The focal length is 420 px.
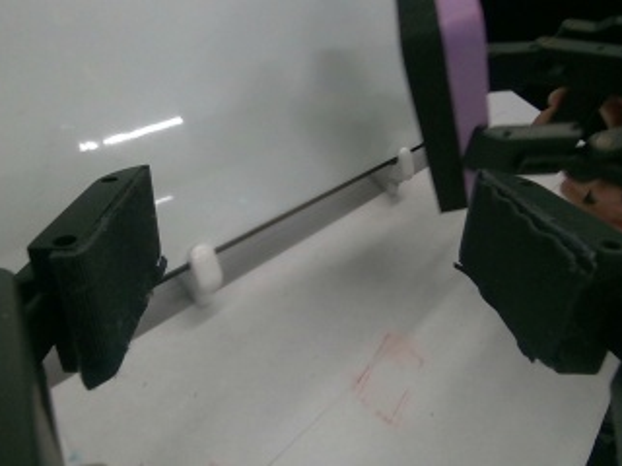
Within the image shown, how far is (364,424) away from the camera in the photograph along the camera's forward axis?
0.20 m

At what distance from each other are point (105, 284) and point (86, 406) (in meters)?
0.12

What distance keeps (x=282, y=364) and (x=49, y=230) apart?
0.15m

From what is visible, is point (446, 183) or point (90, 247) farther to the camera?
point (446, 183)

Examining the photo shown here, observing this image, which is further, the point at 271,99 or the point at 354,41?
the point at 354,41

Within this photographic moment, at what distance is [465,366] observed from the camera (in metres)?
0.24

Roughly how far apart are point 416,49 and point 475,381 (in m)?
0.18

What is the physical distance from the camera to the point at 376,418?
20.5 centimetres

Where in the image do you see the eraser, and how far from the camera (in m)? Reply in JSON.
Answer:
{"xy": [455, 88], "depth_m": 0.163}

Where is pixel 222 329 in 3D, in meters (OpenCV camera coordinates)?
(-0.044, 0.047, 0.205)

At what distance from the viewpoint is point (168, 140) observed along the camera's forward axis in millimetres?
173

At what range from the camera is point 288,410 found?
0.19 meters

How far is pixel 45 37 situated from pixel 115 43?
0.078 feet

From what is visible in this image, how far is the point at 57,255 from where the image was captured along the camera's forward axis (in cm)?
6.6

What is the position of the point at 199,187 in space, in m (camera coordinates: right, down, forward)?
(-0.050, -0.020, 0.187)

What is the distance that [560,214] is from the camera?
84mm

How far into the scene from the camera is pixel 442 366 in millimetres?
238

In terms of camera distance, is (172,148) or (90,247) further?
(172,148)
